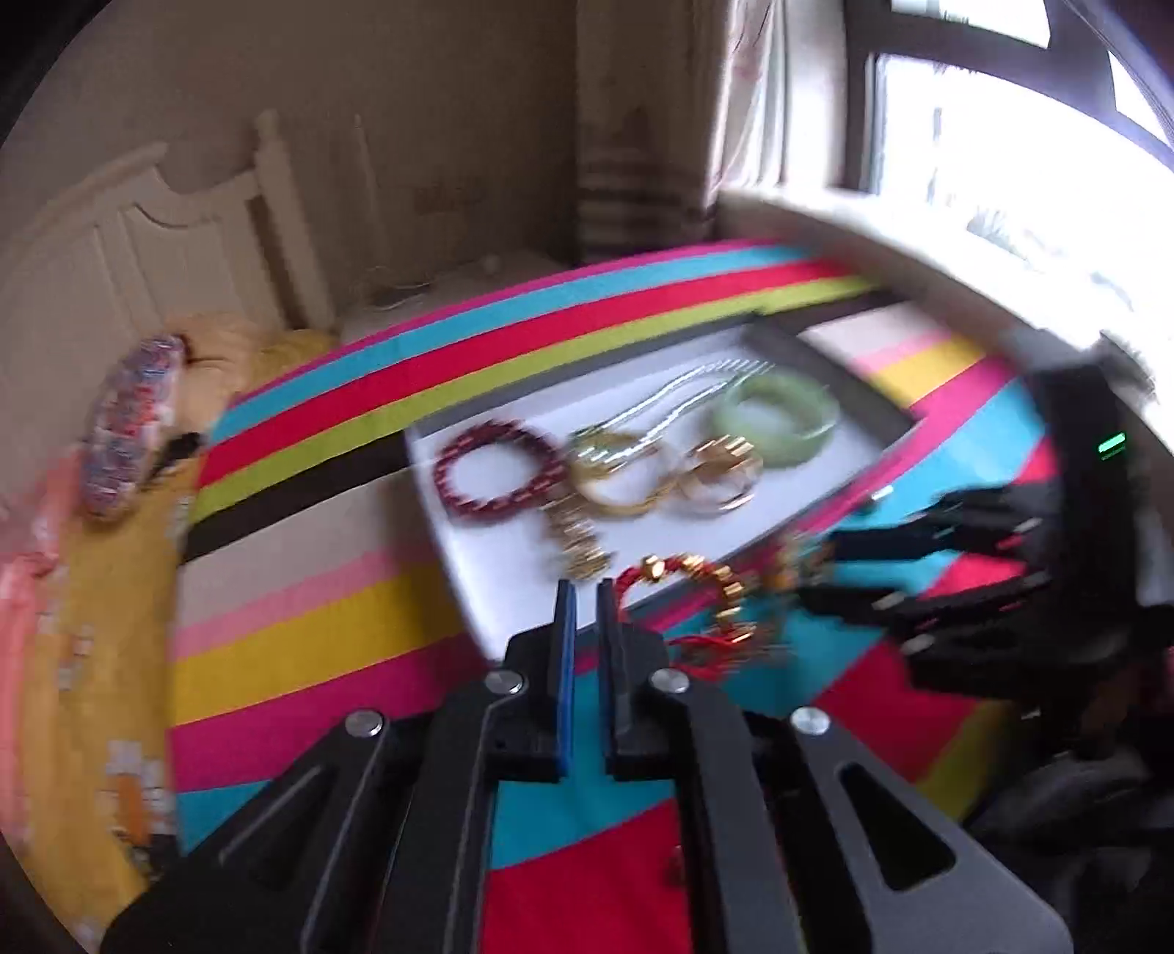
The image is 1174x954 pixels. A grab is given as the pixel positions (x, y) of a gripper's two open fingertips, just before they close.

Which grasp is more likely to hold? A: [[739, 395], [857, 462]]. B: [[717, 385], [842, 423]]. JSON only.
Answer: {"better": "B", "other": "finger_hits_object"}

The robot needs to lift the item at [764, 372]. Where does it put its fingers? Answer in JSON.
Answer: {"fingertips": [[715, 391], [834, 452]]}

